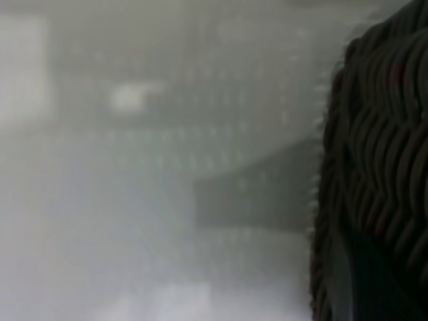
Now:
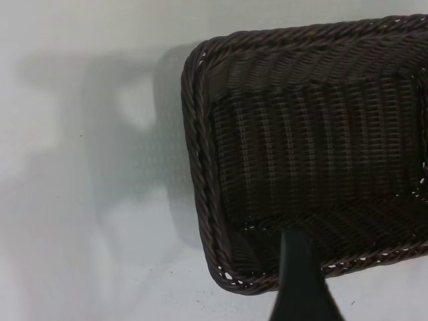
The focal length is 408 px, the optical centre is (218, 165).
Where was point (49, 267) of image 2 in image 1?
out of view
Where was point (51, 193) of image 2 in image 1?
out of view
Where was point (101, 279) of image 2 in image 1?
out of view
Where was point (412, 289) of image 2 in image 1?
out of view
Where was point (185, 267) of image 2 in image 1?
out of view
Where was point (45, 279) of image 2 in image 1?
out of view
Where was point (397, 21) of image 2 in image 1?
out of view
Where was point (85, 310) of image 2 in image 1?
out of view
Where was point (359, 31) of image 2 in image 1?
out of view
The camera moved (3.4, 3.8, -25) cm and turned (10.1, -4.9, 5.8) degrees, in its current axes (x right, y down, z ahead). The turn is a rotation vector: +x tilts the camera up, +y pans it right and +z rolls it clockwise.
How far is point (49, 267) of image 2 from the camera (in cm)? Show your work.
Match in image 1: out of view, so can't triangulate
Depth by eye ≈ 38.3 cm
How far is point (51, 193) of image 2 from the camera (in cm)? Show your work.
Match in image 1: out of view, so can't triangulate
Depth by eye ≈ 37.7 cm
